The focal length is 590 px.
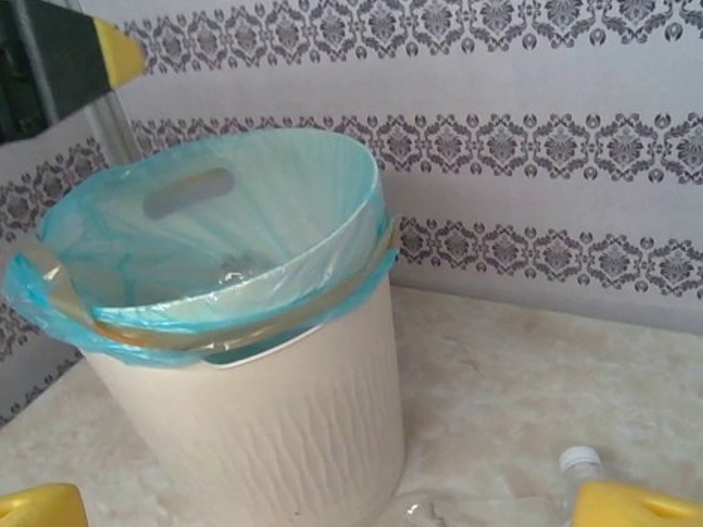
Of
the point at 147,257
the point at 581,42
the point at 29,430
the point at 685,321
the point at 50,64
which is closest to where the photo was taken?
the point at 50,64

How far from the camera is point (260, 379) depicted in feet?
1.211

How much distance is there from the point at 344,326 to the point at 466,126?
345 mm

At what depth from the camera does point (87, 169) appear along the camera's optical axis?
860 mm

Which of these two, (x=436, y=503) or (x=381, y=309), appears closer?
(x=381, y=309)

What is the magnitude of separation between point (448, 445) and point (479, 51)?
15.38 inches

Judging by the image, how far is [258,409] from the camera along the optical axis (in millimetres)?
384

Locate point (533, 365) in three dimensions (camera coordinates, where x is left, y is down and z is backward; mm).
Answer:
(-198, 111, -643)

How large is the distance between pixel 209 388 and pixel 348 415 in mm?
113

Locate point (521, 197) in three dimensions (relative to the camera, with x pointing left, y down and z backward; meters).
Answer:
(-0.188, -0.072, -0.664)

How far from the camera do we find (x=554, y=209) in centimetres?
65.4

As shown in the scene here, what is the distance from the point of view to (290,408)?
392 millimetres

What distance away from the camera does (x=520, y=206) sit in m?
0.671

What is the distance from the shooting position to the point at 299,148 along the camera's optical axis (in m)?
0.526

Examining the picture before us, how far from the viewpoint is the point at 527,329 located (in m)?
0.692

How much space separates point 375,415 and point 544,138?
0.342 meters

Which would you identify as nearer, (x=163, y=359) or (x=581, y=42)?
(x=163, y=359)

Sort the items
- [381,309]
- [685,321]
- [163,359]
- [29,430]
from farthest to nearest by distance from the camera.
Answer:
[29,430] > [685,321] > [381,309] > [163,359]

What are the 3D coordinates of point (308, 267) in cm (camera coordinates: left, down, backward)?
(2.5, 0.3, -34.3)

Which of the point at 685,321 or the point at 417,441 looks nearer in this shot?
the point at 417,441

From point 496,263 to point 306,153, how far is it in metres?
0.311

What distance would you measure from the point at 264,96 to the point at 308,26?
0.372 feet

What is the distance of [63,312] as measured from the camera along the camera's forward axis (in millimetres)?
336
